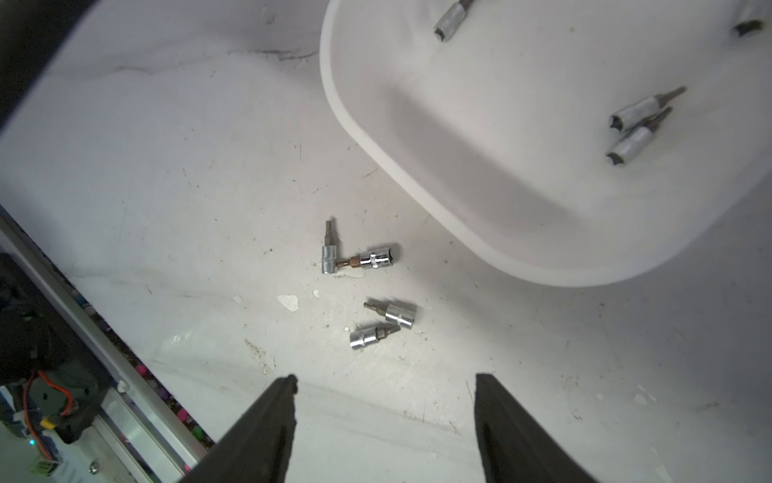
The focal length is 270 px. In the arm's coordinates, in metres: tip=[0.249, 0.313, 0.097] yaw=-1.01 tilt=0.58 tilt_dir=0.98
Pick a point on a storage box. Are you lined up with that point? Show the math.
Storage box: pixel (438, 159)
Where the gripper would land: (416, 328)
Error right in the image ≈ 0.016 m
Error up in the image ≈ 0.100 m
Image right, in the arm's axes = (cos(yaw), sin(yaw)) = (cos(-1.01), sin(-1.01)) = (0.532, -0.847)
Image up, in the arm's axes = (-sin(yaw), cos(yaw)) = (0.847, 0.532)
Move = error right × image right + error up × image up = 0.016 × (0.532, -0.847) + 0.100 × (0.847, 0.532) = (0.093, 0.040) m
Goal = tip + move = (0.249, 0.313) + (0.093, 0.040) = (0.342, 0.353) m
Distance to move = √(0.093² + 0.040²) = 0.101 m
Lined up (within 0.02 m)? 0.101 ≥ 0.02, so no
